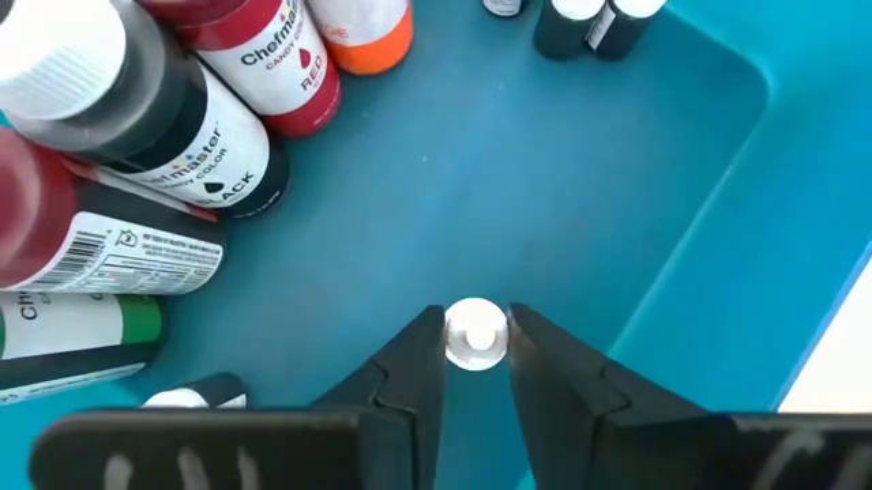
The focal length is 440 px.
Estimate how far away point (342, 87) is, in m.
0.167
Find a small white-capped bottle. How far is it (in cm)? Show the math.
Position in the image: (474, 334)
Edges: (475, 297), (478, 370)
Size in the image = sqrt((478 - 475)^2 + (370 - 297)^2) = 73 px
Actual size: about 1.7 cm
Distance from the camera = focal length * actual size / size in the image = 440 * 1.7 / 73 = 10.2 cm
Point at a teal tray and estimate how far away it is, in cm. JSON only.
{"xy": [656, 177], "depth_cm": 16.1}
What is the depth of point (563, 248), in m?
0.159
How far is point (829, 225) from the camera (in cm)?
10.2
